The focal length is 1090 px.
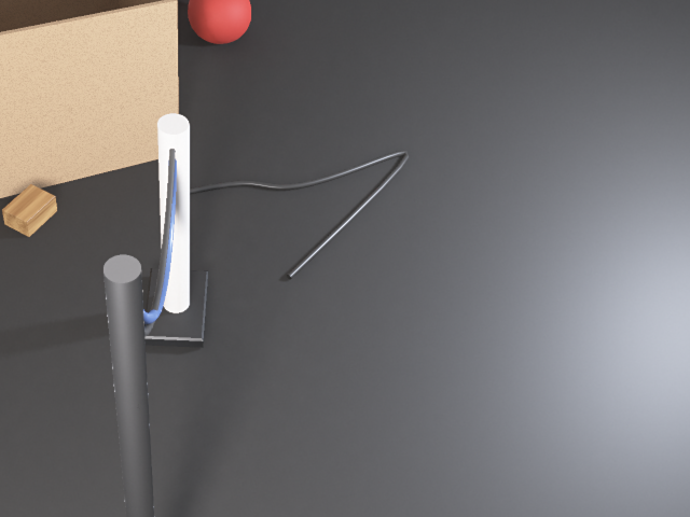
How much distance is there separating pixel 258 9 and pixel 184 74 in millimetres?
175

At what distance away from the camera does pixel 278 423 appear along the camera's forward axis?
3.502 feet

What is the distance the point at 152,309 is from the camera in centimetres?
83.0

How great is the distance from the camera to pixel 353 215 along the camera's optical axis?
4.119ft

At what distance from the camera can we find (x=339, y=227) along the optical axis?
1.240 meters

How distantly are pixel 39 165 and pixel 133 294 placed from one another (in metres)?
0.674

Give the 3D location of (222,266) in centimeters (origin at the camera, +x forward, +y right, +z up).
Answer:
(119.3, -13.4, -0.9)

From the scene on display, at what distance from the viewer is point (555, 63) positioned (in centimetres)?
149.5

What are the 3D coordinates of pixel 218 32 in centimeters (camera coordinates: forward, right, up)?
(140.3, -16.3, 29.1)

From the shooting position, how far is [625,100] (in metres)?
1.457

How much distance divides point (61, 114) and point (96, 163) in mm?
90

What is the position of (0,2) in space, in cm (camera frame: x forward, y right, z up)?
(127.0, -40.3, 30.0)

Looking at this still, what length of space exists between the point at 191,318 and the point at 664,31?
854 millimetres

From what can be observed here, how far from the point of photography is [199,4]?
1.394m

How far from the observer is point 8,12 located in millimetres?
1284

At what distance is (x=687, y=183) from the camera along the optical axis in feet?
4.467
